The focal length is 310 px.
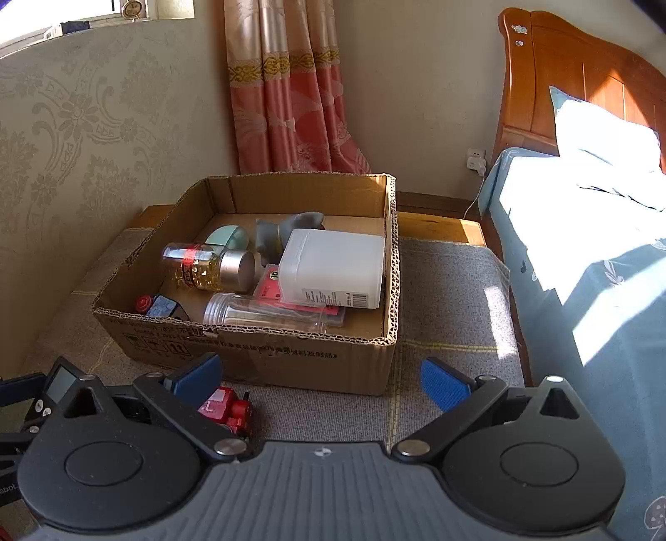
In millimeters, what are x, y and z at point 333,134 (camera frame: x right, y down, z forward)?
(40, -535, 1005)

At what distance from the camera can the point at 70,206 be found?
0.332m

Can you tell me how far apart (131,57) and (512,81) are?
119.1cm

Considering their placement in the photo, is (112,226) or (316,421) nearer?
(316,421)

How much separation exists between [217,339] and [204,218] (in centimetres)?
25.0

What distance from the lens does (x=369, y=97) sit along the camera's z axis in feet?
3.696

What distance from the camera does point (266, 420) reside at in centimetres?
22.8

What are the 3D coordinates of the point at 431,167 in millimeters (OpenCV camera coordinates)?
(510, -550, 1300)

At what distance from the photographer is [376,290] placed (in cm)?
23.9

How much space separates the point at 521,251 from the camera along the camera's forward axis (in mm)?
817

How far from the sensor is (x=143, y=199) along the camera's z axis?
0.501 meters

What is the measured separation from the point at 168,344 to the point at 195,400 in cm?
14.5

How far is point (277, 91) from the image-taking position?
2.271 feet

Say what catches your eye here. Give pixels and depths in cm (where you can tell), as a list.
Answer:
- small blue-and-red toy (160, 306): 26.1 cm
- bed (583, 233): 56.4 cm
- capsule bottle (208, 268): 27.7 cm
- grey figurine (287, 229)
- clear jar (267, 312)
- curtain (291, 95)

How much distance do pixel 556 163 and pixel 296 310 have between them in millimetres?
1154

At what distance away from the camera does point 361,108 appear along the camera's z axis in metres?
1.166

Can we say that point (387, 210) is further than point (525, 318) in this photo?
No

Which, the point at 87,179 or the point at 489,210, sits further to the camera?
the point at 489,210
